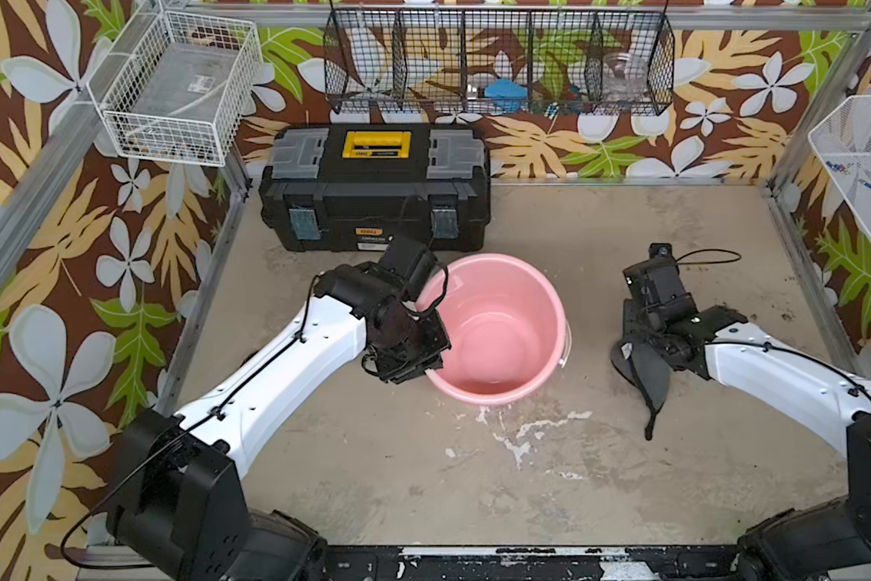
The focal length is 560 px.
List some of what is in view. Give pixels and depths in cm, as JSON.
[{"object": "black yellow toolbox", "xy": [330, 188], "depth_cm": 98.3}, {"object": "black wire basket", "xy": [464, 48], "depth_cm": 98.8}, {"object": "blue item in basket", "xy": [507, 95], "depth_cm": 96.2}]
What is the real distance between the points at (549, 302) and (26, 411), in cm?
66.2
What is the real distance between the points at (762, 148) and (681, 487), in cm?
73.7
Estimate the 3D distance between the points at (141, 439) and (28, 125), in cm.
47.4
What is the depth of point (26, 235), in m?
0.633
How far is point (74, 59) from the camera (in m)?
0.758
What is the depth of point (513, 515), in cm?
81.6
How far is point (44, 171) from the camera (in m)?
0.672
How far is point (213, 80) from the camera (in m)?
0.887
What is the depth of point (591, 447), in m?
0.876
